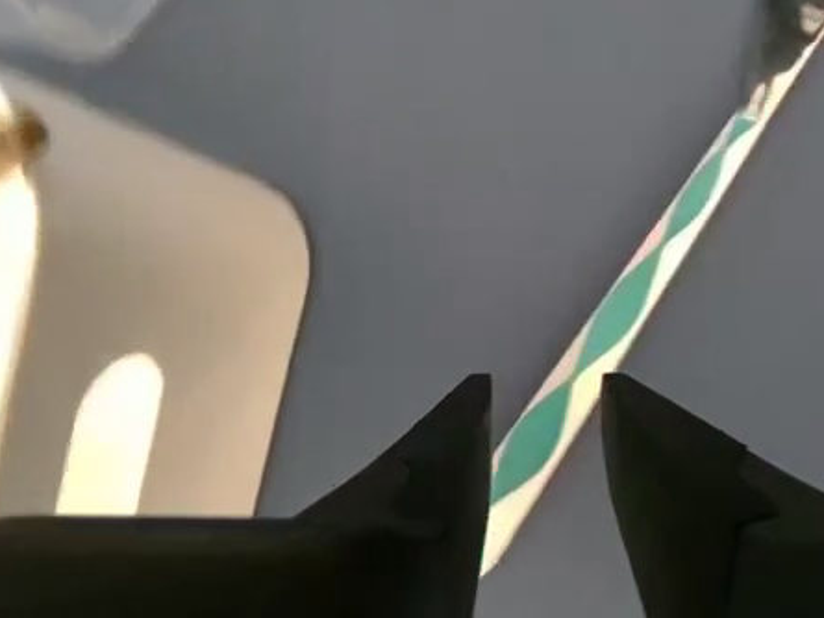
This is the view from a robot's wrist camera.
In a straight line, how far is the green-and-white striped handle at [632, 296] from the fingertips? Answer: 3.8 cm
